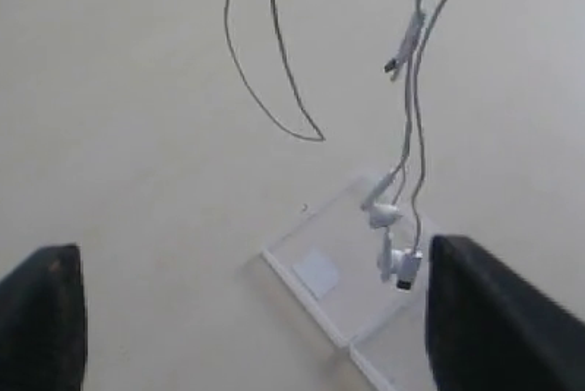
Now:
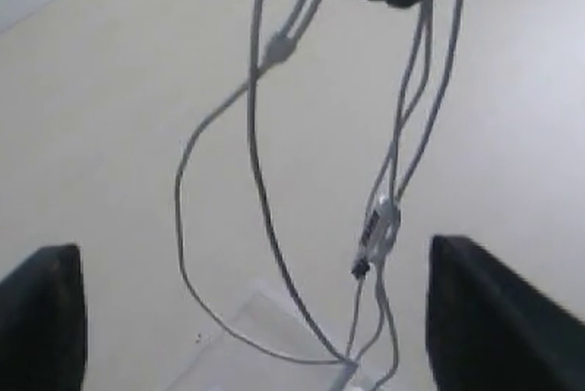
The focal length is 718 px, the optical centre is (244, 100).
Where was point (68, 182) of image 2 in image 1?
[194, 56]
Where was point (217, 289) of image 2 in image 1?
[324, 166]
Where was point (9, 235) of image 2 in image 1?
[141, 97]
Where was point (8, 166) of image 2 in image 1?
[141, 36]
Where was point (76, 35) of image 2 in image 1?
out of view
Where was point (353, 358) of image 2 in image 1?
hidden
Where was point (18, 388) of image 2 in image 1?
on the gripper
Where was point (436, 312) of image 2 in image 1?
on the gripper
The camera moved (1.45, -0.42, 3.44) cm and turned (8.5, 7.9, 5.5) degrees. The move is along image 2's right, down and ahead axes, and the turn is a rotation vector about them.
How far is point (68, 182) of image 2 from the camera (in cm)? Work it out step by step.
Same point in image 1: (194, 56)
Lens distortion: small
Without the rotation = (194, 56) rotated by (-8.5, -7.9, -5.5) degrees = (94, 173)
Disparity in x = 94 - 68 = 26 px
Pixels from centre = 94 - 244 = -150 px
Depth = (focal length × move right - pixels from centre × move ahead) / disparity = (718 × 1.45 - (-150) × 3.44) / 26 = (1041.1 - (-516)) / 26 = 1557.1 / 26 = 59.9 cm
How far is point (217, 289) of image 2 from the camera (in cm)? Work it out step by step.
Same point in image 1: (324, 166)
Lens distortion: small
Without the rotation = (324, 166) rotated by (-8.5, -7.9, -5.5) degrees = (237, 272)
Disparity in x = 237 - 217 = 20 px
Pixels from centre = 237 - 244 = -7 px
Depth = (focal length × move right - pixels from centre × move ahead) / disparity = (718 × 1.45 - (-7) × 3.44) / 20 = (1041.1 - (-24.08)) / 20 = 1065.18 / 20 = 53.3 cm
